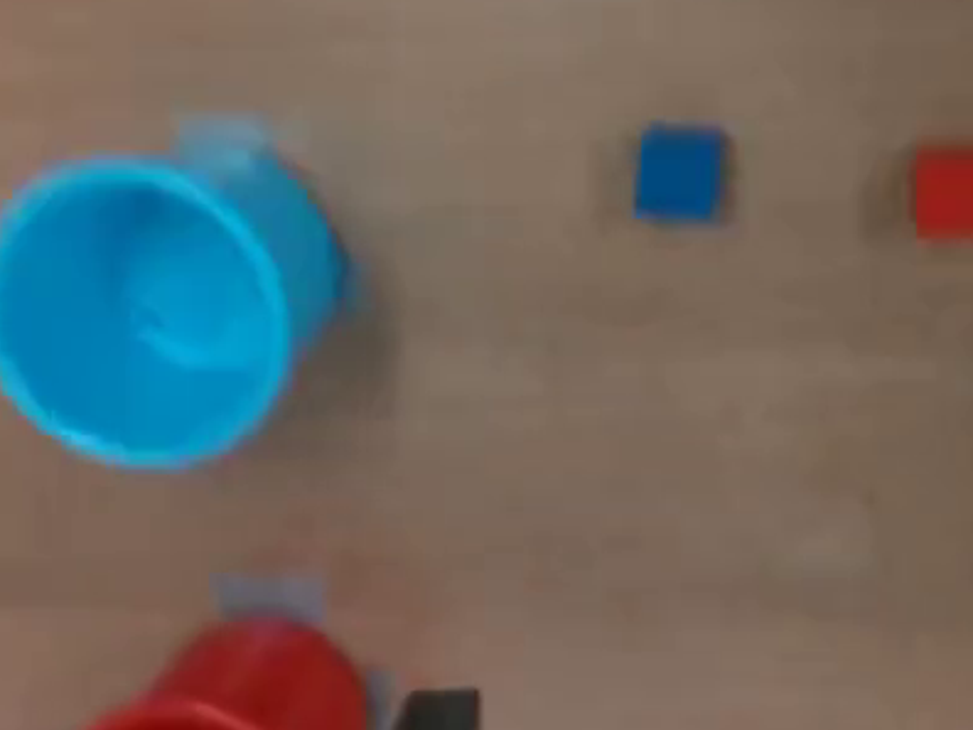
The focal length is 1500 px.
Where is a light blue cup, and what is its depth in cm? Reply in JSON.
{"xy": [151, 291], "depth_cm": 53.5}
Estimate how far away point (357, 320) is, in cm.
53.2
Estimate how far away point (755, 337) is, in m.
0.513
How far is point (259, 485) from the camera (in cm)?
55.2
